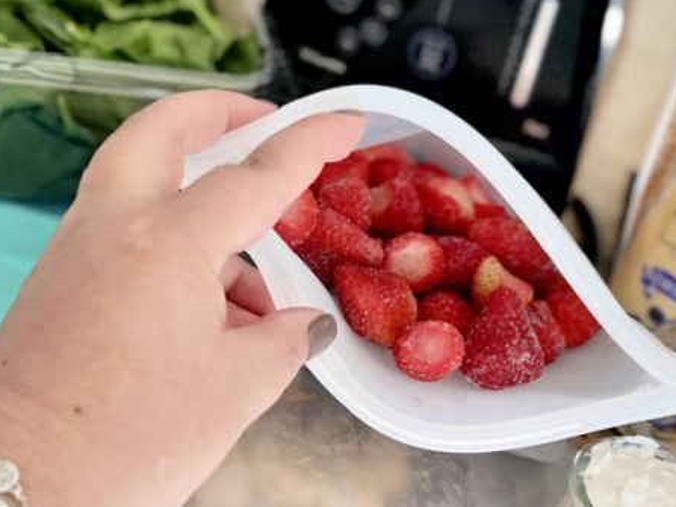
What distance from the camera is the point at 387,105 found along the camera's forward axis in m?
0.56

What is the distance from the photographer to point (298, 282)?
56 cm

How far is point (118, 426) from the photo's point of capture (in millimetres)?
414

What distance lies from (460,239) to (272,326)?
0.61 feet

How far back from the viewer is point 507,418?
0.55 meters

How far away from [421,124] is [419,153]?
0.52 feet

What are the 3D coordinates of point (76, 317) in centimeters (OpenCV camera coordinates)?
(-10, 2, 43)

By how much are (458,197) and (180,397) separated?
0.28m

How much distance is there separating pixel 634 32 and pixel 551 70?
578 mm

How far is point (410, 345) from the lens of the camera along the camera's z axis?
22.2 inches

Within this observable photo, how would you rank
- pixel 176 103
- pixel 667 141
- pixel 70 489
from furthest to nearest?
1. pixel 667 141
2. pixel 176 103
3. pixel 70 489

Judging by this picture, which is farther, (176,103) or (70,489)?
(176,103)

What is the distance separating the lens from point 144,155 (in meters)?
0.50

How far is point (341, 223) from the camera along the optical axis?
0.59m

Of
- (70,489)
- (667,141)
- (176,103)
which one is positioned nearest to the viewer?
(70,489)

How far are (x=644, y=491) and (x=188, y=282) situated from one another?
0.83 ft

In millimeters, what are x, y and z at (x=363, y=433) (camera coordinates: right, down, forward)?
(14, 99, 601)

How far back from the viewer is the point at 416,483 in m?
0.59

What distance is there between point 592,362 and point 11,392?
315 millimetres

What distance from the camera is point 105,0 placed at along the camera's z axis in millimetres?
780

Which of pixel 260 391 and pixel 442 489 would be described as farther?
pixel 442 489

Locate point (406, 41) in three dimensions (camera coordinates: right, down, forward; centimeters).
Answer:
(5, -14, 74)
